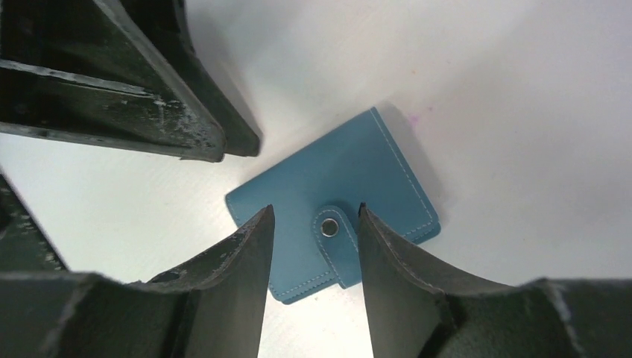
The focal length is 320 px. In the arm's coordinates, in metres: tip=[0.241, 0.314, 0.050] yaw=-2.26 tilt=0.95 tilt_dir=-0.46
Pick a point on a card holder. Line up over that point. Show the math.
Card holder: at (347, 171)
Where the gripper would land: (329, 211)
Gap right in the picture ≈ 0.008 m
Gap up in the picture ≈ 0.021 m
Picture right, in the arm's axes = (cos(yaw), sin(yaw)) = (cos(-2.26), sin(-2.26)) = (-0.636, -0.772)
Picture up, in the arm's axes = (-sin(yaw), cos(yaw)) = (0.772, -0.636)
Move = gap right · picture right + gap up · picture up = 0.008 · (-0.636, -0.772) + 0.021 · (0.772, -0.636) = (0.011, -0.020) m
Goal = tip + move = (0.241, 0.314) + (0.011, -0.020) = (0.252, 0.294) m
Length of the move = √(0.011² + (-0.020)²) = 0.023 m
Lined up before the move (within 0.02 m)? 0.023 ≥ 0.02, so no
